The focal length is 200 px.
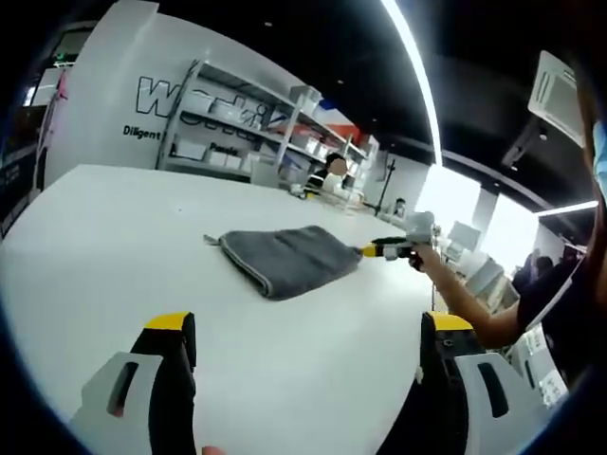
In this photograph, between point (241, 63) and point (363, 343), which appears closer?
point (363, 343)

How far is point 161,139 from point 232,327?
268.2 cm

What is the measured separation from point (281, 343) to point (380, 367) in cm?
13.4

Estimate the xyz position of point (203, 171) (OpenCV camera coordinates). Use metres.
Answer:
(-1.381, -0.764, 2.345)

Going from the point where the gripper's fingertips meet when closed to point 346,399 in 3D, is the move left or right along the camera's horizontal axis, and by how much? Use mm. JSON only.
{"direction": "right", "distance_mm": 43}

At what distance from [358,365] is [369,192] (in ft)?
19.949

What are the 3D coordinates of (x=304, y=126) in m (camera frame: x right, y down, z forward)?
(-0.047, -1.996, 3.580)

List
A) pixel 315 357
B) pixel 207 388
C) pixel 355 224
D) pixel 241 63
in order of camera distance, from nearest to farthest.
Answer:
1. pixel 207 388
2. pixel 315 357
3. pixel 355 224
4. pixel 241 63

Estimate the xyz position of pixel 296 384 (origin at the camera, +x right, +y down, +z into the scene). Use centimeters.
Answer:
(-1.1, 15.3, 15.3)

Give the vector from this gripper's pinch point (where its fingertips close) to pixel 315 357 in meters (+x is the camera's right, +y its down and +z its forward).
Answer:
(0.012, 0.097, 0.071)

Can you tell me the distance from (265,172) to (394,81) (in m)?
2.492

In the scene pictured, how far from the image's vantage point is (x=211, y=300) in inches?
8.82

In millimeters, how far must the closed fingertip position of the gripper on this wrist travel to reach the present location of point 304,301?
184

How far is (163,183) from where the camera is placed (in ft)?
2.068

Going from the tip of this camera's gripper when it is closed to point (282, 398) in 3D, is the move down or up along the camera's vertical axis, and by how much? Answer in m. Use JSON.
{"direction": "down", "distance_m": 0.104}

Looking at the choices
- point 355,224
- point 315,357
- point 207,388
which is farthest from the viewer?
point 355,224

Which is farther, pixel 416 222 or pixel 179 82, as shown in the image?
pixel 179 82

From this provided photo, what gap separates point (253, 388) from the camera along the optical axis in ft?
0.438

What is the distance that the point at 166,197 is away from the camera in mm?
501

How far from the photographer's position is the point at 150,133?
5.508 ft

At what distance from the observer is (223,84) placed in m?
2.090

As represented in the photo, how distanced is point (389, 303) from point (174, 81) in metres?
2.949

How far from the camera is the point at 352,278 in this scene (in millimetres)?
433

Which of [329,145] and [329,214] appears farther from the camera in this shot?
[329,145]

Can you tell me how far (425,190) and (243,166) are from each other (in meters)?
5.152

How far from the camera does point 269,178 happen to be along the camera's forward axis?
2.041 m

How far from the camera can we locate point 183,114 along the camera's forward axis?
6.232 feet
